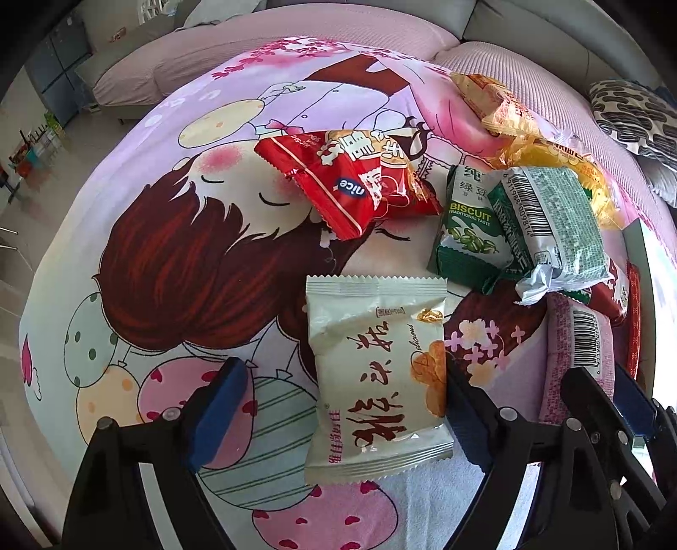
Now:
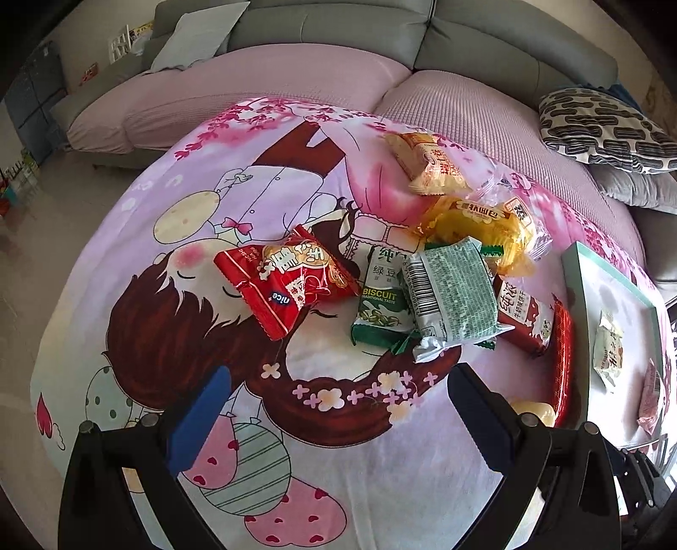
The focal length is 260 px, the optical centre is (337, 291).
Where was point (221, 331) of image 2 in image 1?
[250, 246]
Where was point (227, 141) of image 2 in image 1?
[274, 63]
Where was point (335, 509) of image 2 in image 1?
[385, 508]
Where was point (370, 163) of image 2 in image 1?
[437, 96]
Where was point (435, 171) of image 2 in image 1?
[510, 110]
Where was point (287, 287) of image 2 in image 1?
[359, 176]
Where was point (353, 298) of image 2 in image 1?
[431, 218]
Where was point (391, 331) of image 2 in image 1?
[482, 263]
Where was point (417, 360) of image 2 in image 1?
[522, 299]
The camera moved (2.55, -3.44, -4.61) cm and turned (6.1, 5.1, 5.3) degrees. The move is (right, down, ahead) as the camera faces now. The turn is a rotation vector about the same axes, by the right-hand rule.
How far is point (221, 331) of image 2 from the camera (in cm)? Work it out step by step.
In image 1: (250, 246)
Lens distortion: too large to triangulate
Depth by eye: about 17.2 cm
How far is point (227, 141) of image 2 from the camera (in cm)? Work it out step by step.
In image 1: (274, 63)
Lens distortion: too large to triangulate
Depth by eye: about 25.6 cm
